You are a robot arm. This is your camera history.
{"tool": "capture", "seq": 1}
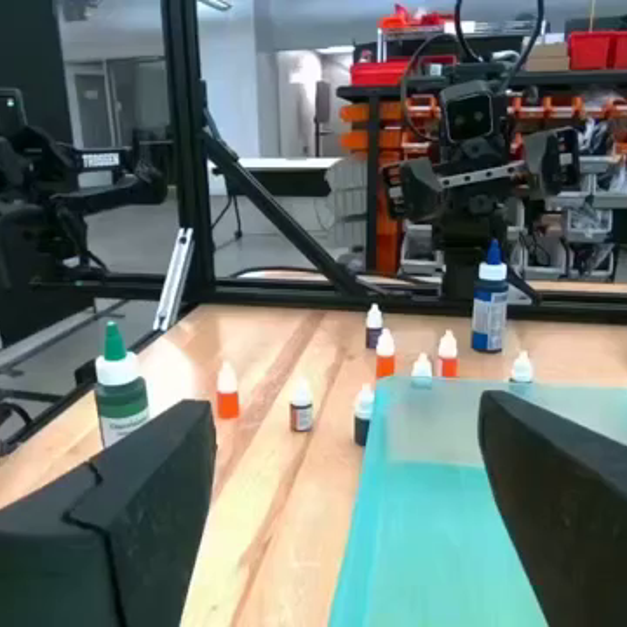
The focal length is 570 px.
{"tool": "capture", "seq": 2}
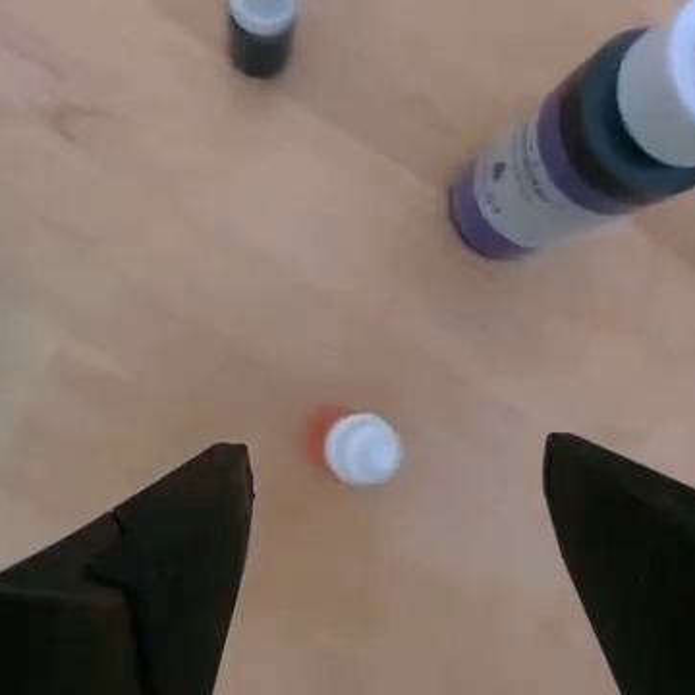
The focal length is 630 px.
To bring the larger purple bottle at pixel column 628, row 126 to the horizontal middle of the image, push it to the left.
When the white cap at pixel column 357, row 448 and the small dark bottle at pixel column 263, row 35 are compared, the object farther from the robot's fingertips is the small dark bottle.
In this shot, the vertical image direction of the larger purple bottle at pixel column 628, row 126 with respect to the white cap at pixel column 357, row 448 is up.
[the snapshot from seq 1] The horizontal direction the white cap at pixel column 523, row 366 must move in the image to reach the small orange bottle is left.
